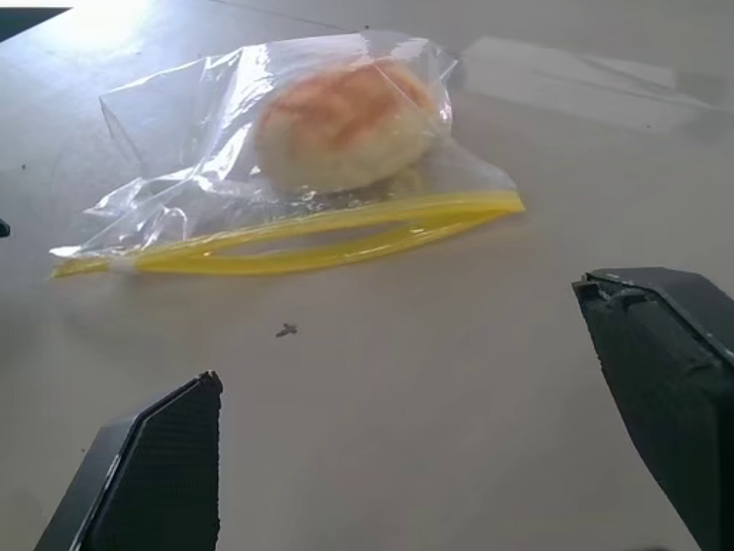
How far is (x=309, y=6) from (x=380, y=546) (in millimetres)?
421

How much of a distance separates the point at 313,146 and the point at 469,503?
0.173 meters

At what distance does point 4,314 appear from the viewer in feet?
0.760

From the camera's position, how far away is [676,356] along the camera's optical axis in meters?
0.068

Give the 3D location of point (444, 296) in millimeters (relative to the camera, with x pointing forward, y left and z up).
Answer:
(201, -27, -8)

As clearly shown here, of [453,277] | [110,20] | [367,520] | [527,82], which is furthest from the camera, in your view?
[110,20]

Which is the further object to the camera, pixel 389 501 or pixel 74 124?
pixel 74 124

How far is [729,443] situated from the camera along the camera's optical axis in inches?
2.39

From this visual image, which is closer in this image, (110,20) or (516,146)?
(516,146)

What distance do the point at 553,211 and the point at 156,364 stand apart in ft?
0.525

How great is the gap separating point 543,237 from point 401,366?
0.251ft

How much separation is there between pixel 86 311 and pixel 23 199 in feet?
0.376

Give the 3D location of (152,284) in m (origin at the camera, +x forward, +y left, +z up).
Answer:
(0.230, 0.089, -0.004)

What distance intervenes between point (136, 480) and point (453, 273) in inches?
6.05

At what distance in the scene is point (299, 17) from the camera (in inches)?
17.14

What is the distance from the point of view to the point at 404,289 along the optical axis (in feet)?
0.675

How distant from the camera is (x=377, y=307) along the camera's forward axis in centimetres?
20.1

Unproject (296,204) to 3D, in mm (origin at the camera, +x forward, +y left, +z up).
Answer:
(250, 31, 31)

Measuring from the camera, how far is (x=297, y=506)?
15.0 cm

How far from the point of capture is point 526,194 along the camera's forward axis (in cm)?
23.3

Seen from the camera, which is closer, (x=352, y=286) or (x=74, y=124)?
(x=352, y=286)

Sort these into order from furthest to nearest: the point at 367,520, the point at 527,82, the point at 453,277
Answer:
the point at 527,82 → the point at 453,277 → the point at 367,520

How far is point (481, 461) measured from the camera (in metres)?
0.153
